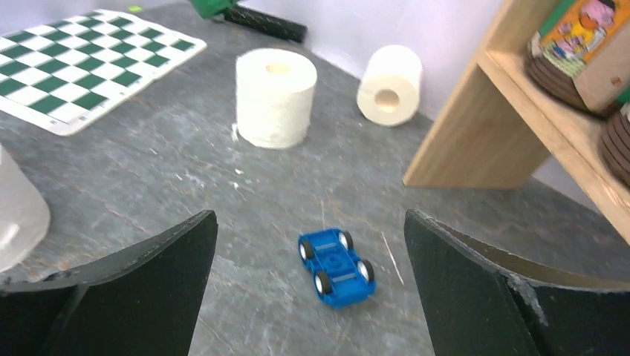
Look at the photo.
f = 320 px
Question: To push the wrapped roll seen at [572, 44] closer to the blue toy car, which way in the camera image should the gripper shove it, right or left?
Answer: Left

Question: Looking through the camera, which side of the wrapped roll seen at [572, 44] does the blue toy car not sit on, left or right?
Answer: Right

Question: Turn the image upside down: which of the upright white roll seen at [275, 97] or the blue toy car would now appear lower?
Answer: The upright white roll

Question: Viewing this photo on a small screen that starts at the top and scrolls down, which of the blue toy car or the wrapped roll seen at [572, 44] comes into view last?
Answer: The blue toy car

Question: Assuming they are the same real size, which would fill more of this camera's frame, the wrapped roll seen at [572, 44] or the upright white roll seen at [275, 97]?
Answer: The wrapped roll

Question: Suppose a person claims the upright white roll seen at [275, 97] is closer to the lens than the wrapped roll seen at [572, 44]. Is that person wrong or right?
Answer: Wrong

